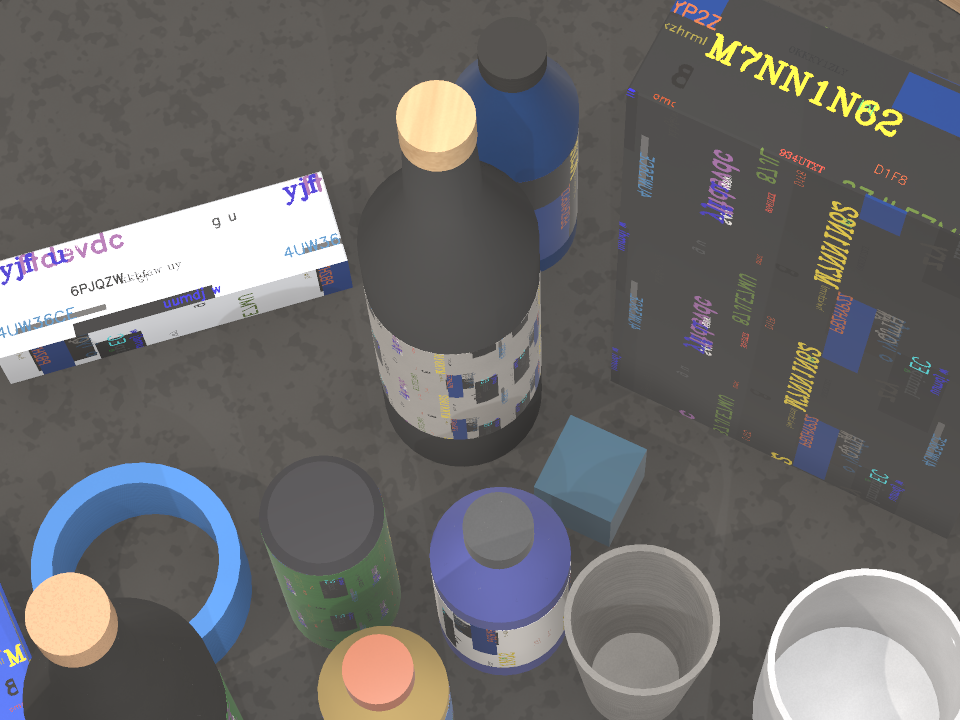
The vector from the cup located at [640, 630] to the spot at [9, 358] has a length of 324 mm.
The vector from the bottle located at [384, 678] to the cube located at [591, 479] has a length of 164 mm.
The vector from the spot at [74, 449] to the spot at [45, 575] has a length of 90 mm.
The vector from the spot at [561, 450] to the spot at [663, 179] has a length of 218 mm.
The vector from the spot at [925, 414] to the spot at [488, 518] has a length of 190 mm.
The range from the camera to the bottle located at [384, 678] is 1084 mm.
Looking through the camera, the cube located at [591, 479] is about 1195 mm away.
